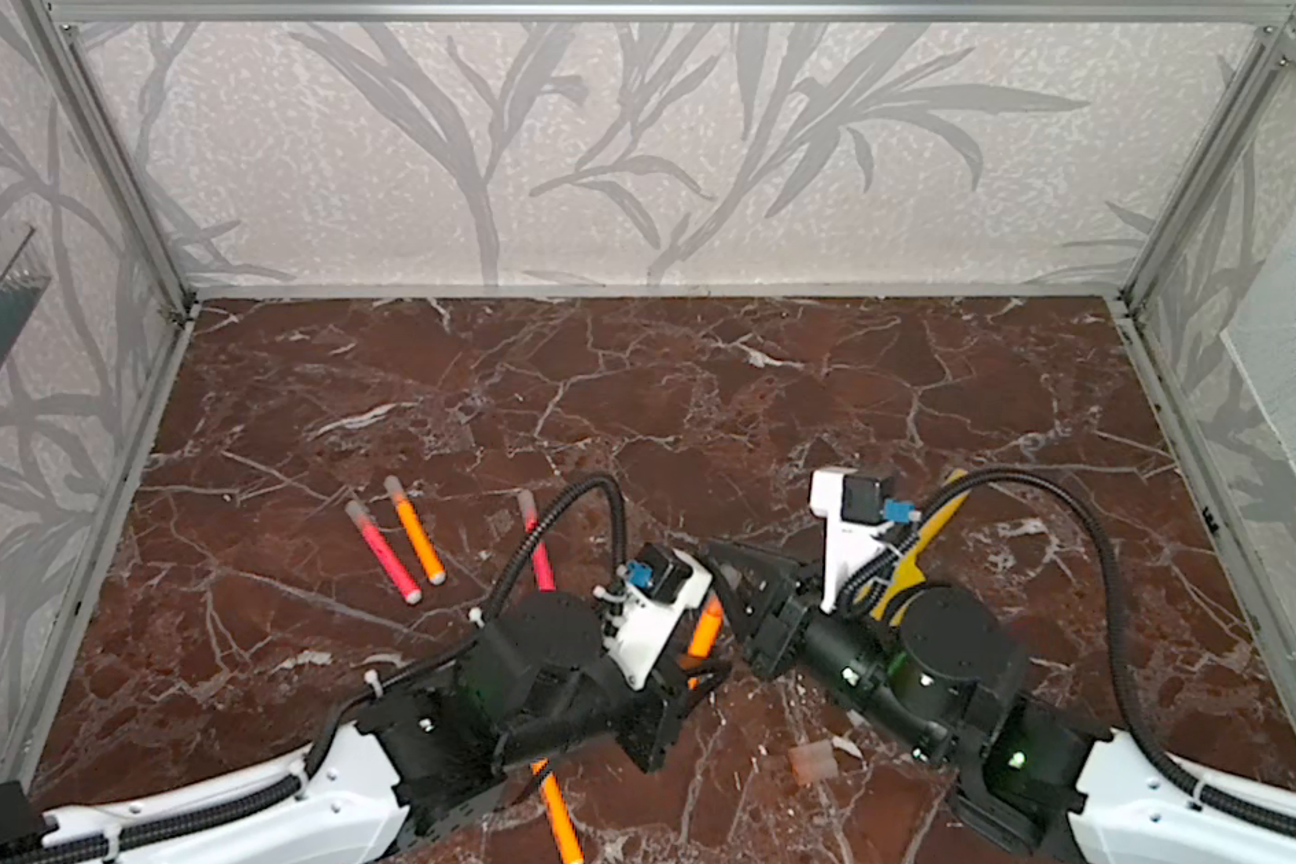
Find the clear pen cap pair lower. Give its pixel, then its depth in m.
(813, 763), 0.868 m
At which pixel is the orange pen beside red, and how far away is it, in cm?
(396, 488), 105.1 cm
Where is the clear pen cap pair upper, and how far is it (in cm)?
(809, 767), 86.9 cm
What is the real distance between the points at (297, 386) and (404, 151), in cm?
29.2
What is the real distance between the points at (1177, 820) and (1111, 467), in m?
0.617
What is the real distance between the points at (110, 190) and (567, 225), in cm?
50.7
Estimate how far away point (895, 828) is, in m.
0.838
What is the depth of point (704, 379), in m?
1.158
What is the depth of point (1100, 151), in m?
1.140
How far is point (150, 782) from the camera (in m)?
0.874
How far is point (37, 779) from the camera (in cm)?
87.0
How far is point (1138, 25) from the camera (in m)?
1.015
